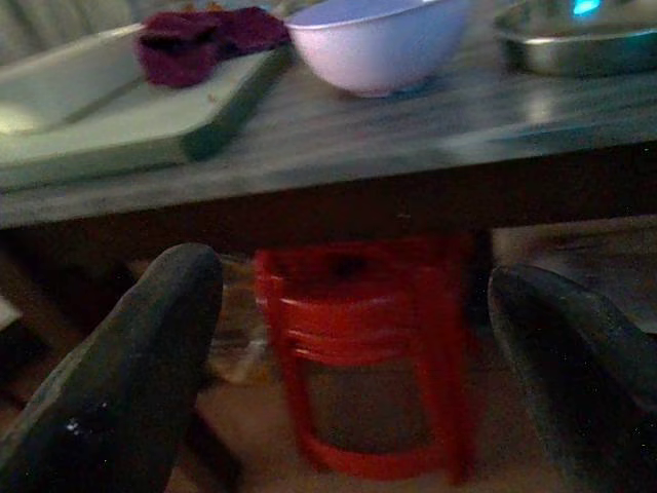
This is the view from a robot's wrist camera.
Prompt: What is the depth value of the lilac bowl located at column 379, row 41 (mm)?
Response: Roughly 266 millimetres from the viewpoint.

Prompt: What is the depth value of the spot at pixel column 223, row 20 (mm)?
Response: Roughly 479 millimetres from the viewpoint.

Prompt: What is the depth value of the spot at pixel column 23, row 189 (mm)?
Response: Roughly 339 millimetres from the viewpoint.

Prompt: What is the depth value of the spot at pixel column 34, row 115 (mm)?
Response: Roughly 378 millimetres from the viewpoint.

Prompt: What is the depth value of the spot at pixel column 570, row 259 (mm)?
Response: Roughly 806 millimetres from the viewpoint.

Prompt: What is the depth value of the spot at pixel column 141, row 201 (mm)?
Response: Roughly 299 millimetres from the viewpoint.

